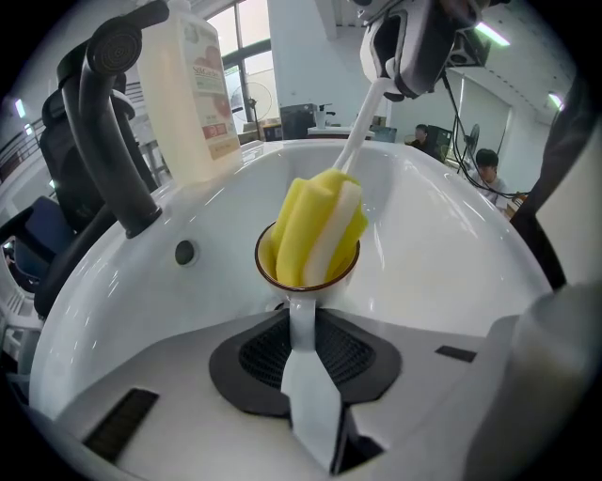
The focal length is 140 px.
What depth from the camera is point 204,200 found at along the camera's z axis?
5.03 inches

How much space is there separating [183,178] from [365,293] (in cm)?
27.8

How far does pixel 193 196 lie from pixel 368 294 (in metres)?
0.24

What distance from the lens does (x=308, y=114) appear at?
1991 millimetres

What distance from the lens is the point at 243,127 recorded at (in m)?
2.76

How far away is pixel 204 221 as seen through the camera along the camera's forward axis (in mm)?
125

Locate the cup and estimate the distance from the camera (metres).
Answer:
(302,293), 0.100 metres

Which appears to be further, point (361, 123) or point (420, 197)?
point (420, 197)

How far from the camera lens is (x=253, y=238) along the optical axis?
19.4 cm

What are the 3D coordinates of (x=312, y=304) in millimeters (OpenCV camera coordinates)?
(7, 49, 101)

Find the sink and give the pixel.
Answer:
(442, 244)

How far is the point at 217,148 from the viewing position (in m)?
0.14

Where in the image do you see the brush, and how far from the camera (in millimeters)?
(323, 225), 94 millimeters

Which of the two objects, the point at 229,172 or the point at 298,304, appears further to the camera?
the point at 229,172

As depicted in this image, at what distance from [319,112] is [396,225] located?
3.560ft

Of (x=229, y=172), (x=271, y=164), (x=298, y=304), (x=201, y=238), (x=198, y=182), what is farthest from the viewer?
(x=271, y=164)

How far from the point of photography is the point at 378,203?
0.25 meters

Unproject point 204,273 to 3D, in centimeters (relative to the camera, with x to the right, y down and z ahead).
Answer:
(-9.8, 3.4, 12.2)

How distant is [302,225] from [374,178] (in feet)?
0.78

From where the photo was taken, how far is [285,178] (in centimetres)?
27.3
